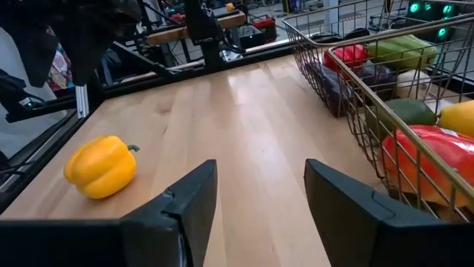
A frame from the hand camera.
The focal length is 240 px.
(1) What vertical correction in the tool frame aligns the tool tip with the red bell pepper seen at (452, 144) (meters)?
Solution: down by 0.022 m
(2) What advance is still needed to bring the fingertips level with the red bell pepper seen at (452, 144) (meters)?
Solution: 0.085 m
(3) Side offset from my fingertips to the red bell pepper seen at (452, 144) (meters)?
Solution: right by 0.166 m
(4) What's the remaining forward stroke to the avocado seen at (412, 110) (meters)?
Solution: 0.178 m
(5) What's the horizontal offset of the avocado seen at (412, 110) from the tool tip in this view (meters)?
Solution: right by 0.196 m
